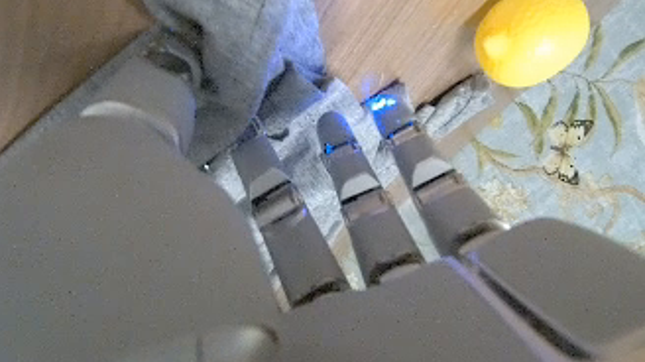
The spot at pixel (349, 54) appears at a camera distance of 0.149 m.
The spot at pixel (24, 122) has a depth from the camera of 0.093 m.
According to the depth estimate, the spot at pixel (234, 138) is 0.123 m from the camera.
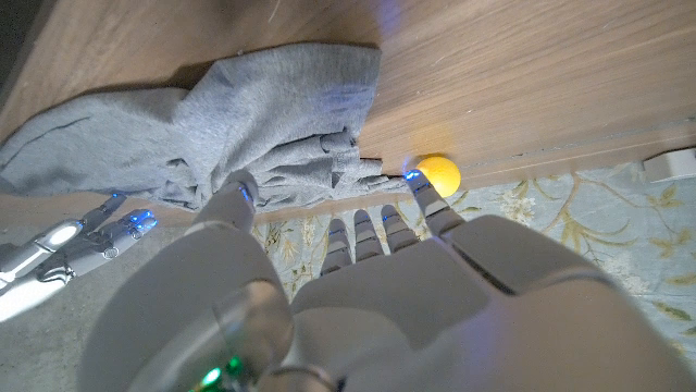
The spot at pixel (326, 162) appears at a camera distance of 0.287 m.
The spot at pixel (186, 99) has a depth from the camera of 0.153 m.
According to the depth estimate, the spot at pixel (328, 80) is 0.156 m from the camera.
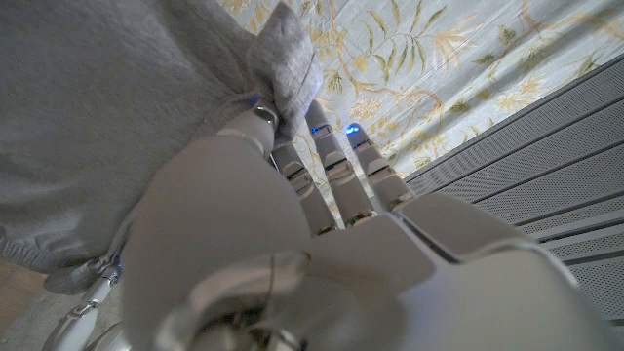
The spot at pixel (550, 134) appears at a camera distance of 1.128 m.
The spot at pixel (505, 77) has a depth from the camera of 0.525 m.
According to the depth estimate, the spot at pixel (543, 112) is 1.141 m from the camera.
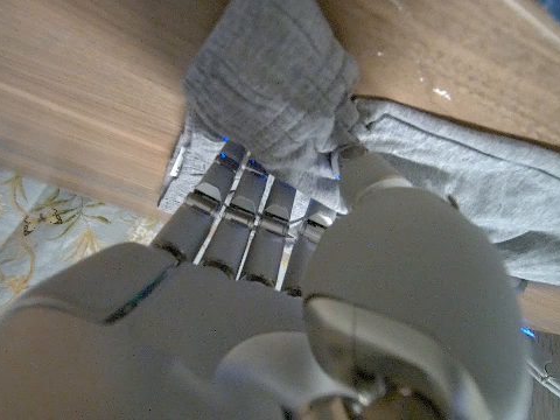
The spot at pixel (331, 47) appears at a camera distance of 0.091 m.
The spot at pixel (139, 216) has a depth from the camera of 0.356 m.
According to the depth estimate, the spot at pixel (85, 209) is 0.409 m from the camera.
